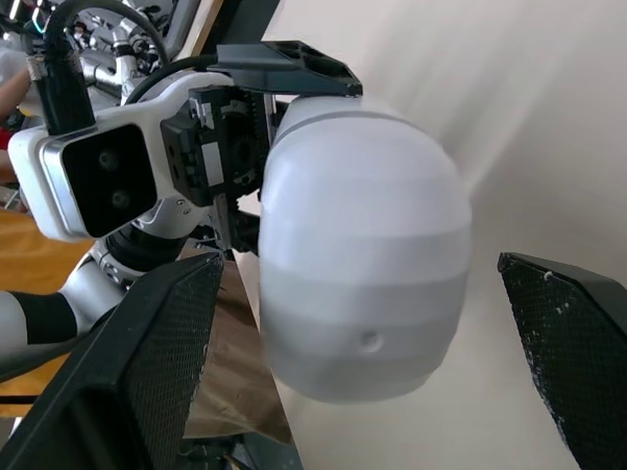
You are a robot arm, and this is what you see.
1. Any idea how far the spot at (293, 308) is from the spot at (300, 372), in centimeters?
1.4 centimeters
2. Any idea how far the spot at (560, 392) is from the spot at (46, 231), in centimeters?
17.3 centimeters
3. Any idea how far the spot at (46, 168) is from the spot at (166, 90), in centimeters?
6.4 centimeters
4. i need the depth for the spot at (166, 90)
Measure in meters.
0.182 meters
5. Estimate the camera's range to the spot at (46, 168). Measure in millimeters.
143 millimeters
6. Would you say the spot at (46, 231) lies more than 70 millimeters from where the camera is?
yes
